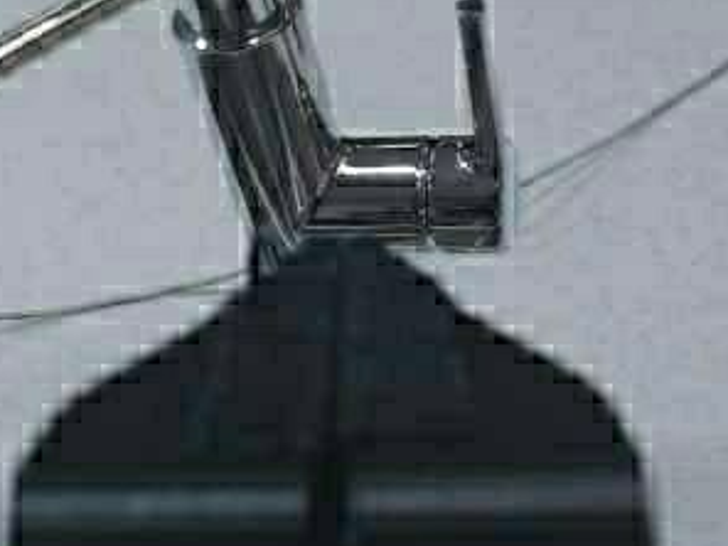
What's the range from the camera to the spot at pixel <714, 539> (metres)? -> 0.598 metres
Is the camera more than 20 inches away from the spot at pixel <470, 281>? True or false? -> true
